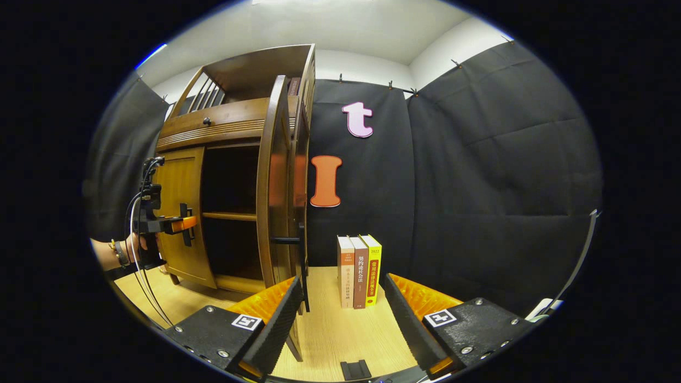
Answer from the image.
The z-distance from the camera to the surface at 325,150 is 1001 mm.
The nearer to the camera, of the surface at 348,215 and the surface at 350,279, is the surface at 350,279.
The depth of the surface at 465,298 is 529 mm.
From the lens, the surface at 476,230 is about 603 mm away.
